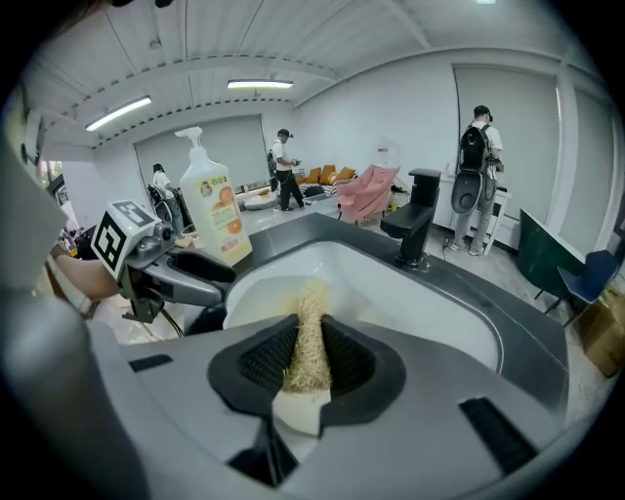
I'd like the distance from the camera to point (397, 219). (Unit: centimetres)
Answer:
17.9cm
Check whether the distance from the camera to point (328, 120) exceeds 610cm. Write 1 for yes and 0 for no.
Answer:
0
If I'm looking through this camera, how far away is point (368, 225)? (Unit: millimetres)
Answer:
2183mm
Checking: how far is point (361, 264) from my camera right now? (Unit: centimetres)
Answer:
34.0cm
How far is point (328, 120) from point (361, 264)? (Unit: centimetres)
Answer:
405.1cm
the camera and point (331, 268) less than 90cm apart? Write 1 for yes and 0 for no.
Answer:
1
